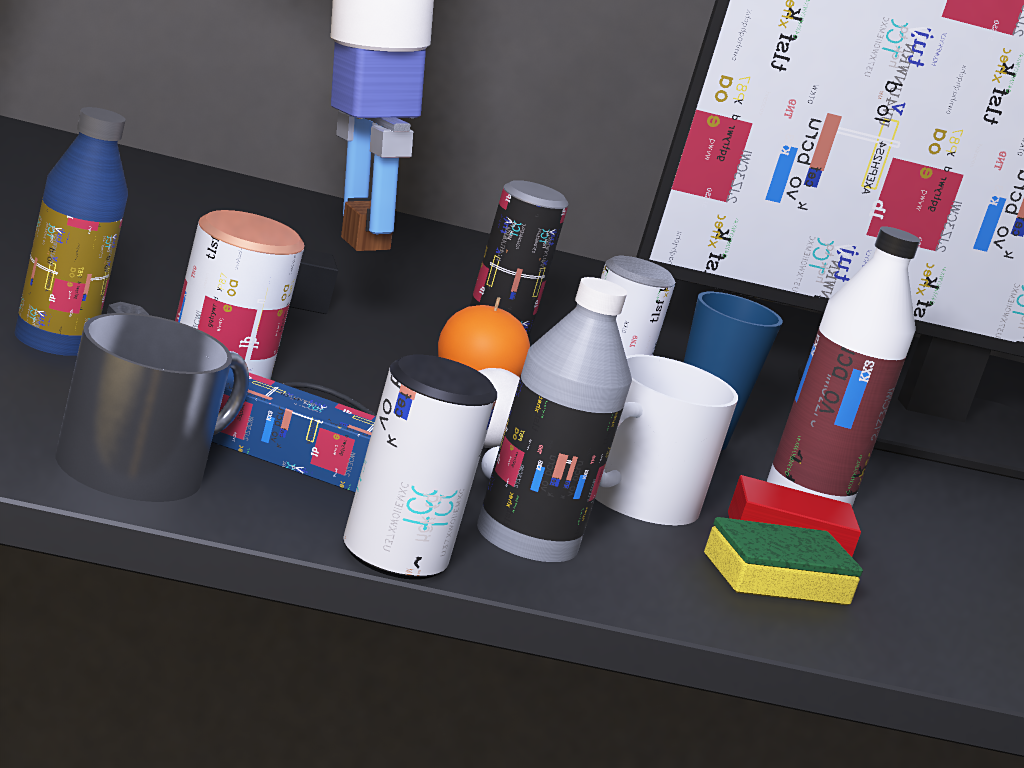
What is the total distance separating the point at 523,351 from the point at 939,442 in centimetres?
40.1

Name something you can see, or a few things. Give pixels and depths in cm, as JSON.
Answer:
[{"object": "mug", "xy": [666, 441], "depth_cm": 147.0}]

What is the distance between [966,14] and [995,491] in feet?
1.257

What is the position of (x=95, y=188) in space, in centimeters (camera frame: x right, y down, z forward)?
(-27.7, -13.0, 144.2)

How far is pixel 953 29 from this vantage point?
1.731 m

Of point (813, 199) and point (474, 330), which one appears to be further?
point (813, 199)

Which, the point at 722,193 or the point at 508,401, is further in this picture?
the point at 722,193

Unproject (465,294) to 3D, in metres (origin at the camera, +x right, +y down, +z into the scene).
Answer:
(-0.040, -0.077, 1.858)

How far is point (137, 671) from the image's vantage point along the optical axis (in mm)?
2191

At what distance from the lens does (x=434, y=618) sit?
4.274 feet

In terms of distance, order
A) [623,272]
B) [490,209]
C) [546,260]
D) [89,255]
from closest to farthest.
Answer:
[89,255], [623,272], [546,260], [490,209]

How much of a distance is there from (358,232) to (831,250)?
42.2 centimetres

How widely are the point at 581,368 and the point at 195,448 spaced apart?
24.0 cm

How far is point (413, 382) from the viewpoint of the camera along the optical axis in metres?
1.261

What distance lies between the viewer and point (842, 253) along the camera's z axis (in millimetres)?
1790

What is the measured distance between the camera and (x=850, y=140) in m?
1.754

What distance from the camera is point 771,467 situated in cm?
162.8

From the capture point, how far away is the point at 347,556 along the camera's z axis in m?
1.306
